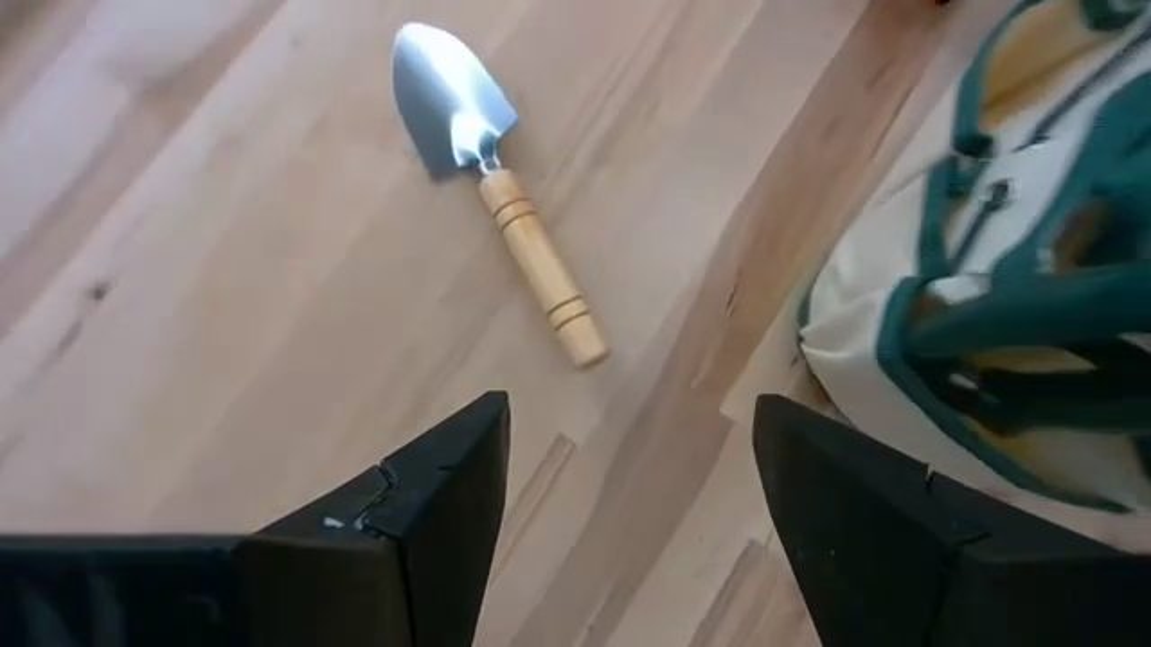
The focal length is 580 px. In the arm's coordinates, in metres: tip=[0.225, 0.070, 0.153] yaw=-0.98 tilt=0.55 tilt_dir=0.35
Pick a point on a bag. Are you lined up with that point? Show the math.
Bag: at (977, 306)
Going straight down, the gripper lands at: (553, 434)
Gap right in the image: about 0.095 m
Gap up in the image: about 0.030 m
Image right, in the arm's axes = (cos(yaw), sin(yaw)) = (cos(-0.98), sin(-0.98)) = (0.557, -0.830)
Image up, in the arm's axes = (-sin(yaw), cos(yaw)) = (0.830, 0.557)
Move = gap right * image right + gap up * image up = 0.095 * (0.557, -0.830) + 0.030 * (0.830, 0.557) = (0.078, -0.062) m
Target = tip + move = (0.225, 0.070) + (0.078, -0.062) = (0.303, 0.008) m
Distance to move = sqrt(0.078^2 + (-0.062)^2) = 0.100 m
Lined up (within 0.02 m)? 0.100 >= 0.02, so no
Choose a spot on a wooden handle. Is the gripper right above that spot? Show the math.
Wooden handle: at (506, 198)
Going straight down, the gripper lands at: (553, 434)
Gap right in the image: about -0.022 m
Gap up in the image: about 0.099 m
Image right, in the arm's axes = (cos(yaw), sin(yaw)) = (cos(-0.98), sin(-0.98)) = (0.557, -0.830)
Image up, in the arm's axes = (-sin(yaw), cos(yaw)) = (0.830, 0.557)
Move = gap right * image right + gap up * image up = -0.022 * (0.557, -0.830) + 0.099 * (0.830, 0.557) = (0.070, 0.073) m
Target = tip + move = (0.225, 0.070) + (0.070, 0.073) = (0.295, 0.143) m
Distance to move = sqrt(0.070^2 + 0.073^2) = 0.101 m
Lined up (within 0.02 m)? 0.101 >= 0.02, so no
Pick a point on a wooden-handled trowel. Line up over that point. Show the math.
Wooden-handled trowel: at (457, 110)
Going straight down, the gripper lands at: (553, 434)
Gap right in the image: about -0.045 m
Gap up in the image: about 0.141 m
Image right, in the arm's axes = (cos(yaw), sin(yaw)) = (cos(-0.98), sin(-0.98)) = (0.557, -0.830)
Image up, in the arm's axes = (-sin(yaw), cos(yaw)) = (0.830, 0.557)
Move = gap right * image right + gap up * image up = -0.045 * (0.557, -0.830) + 0.141 * (0.830, 0.557) = (0.092, 0.116) m
Target = tip + move = (0.225, 0.070) + (0.092, 0.116) = (0.317, 0.186) m
Distance to move = sqrt(0.092^2 + 0.116^2) = 0.148 m
Already lined up (within 0.02 m)? 0.148 >= 0.02, so no
